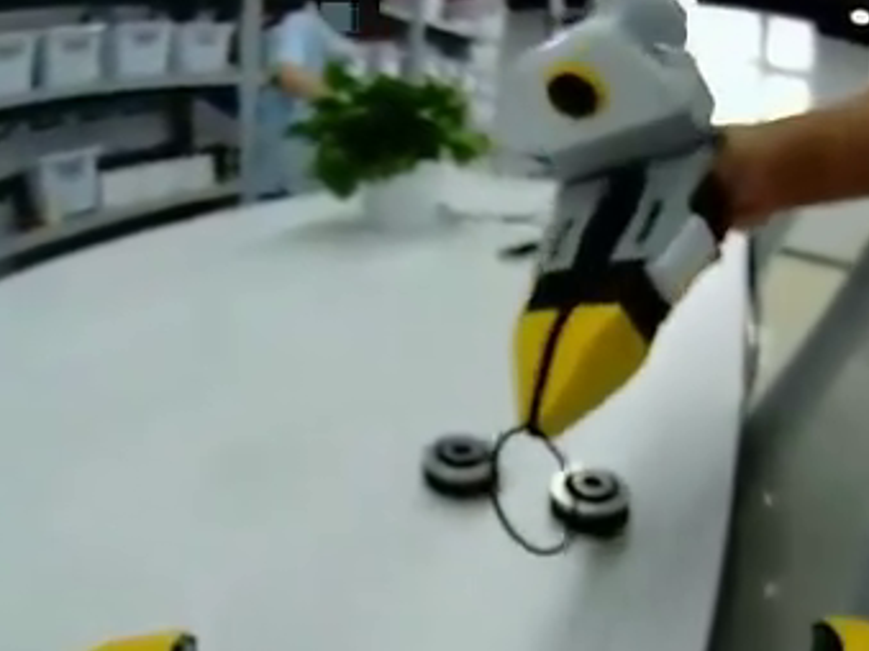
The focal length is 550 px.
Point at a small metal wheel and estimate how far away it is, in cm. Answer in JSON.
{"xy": [588, 495], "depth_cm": 26.5}
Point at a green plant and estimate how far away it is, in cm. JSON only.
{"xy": [375, 126], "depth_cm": 82.2}
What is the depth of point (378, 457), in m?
0.319
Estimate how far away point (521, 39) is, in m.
4.615
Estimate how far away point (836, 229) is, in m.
4.074
